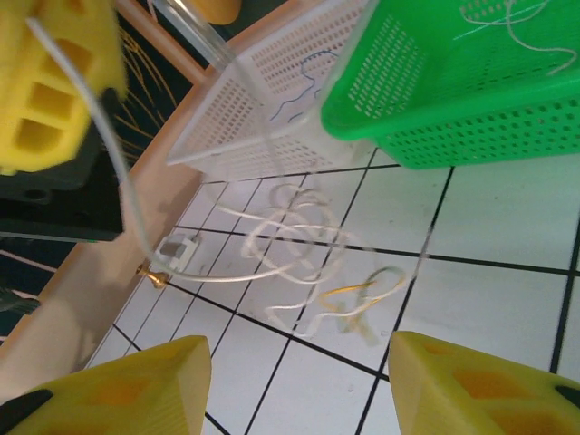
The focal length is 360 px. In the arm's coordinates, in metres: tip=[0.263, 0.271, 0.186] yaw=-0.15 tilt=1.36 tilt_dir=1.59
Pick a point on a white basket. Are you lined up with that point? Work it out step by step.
White basket: pixel (232, 151)
Going straight down, the gripper lands: below the image
Offset right in the image ≈ -0.147 m
Offset up in the image ≈ 0.343 m
Image right, in the arm's axes = (cos(yaw), sin(yaw)) = (cos(-0.15), sin(-0.15)) = (0.989, -0.149)
Image up, in the arm's axes = (-sin(yaw), cos(yaw)) = (0.149, 0.989)
Move = offset right × image right + offset up × image up = -0.147 × (0.989, -0.149) + 0.343 × (0.149, 0.989) = (-0.094, 0.361) m
Goal = tip + move = (0.263, 0.271) + (-0.094, 0.361) = (0.169, 0.632) m
Length of the move = √((-0.094)² + 0.361²) = 0.373 m
Lined up (within 0.02 m)? 0.373 ≥ 0.02, so no
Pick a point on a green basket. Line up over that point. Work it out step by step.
Green basket: pixel (439, 86)
Going straight down, the gripper lands: below the image
Offset right in the image ≈ 0.087 m
Offset up in the image ≈ 0.338 m
Image right, in the arm's axes = (cos(yaw), sin(yaw)) = (cos(-0.15), sin(-0.15)) = (0.989, -0.149)
Image up, in the arm's axes = (-sin(yaw), cos(yaw)) = (0.149, 0.989)
Move = offset right × image right + offset up × image up = 0.087 × (0.989, -0.149) + 0.338 × (0.149, 0.989) = (0.136, 0.321) m
Goal = tip + move = (0.263, 0.271) + (0.136, 0.321) = (0.399, 0.592) m
Length of the move = √(0.136² + 0.321²) = 0.349 m
Already lined up (within 0.02 m)? 0.349 ≥ 0.02, so no
